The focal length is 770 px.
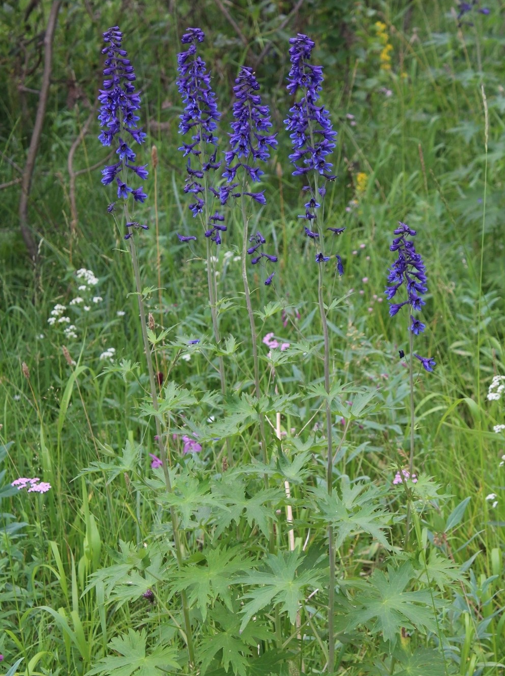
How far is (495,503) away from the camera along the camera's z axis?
2.73m

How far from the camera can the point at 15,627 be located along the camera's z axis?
271 cm

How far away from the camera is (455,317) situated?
421 centimetres

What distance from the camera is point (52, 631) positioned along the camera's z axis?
2.68 m

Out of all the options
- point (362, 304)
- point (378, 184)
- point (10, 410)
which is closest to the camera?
point (10, 410)

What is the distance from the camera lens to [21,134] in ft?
18.8

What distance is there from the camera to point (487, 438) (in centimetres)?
319

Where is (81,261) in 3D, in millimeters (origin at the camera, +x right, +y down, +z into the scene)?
(-1028, -461, 4654)

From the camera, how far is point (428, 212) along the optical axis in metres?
4.63

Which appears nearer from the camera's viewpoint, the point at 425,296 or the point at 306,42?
the point at 306,42

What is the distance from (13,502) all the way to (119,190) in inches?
64.8

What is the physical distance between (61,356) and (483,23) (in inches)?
171

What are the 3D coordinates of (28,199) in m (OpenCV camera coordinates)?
(-1.40, -0.87, 4.84)

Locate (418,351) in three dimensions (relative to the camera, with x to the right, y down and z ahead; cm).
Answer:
(85, 7, 396)

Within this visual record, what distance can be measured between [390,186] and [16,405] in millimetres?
3138

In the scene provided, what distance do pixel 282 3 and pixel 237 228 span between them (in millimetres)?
2691

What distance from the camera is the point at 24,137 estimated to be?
5.21 meters

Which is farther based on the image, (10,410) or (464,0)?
(464,0)

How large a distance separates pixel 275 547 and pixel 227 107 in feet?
14.1

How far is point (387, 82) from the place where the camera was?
6.21 m

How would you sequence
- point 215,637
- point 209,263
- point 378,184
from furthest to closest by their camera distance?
point 378,184 → point 209,263 → point 215,637

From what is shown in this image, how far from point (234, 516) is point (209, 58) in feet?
14.2

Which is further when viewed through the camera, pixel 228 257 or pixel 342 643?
pixel 228 257
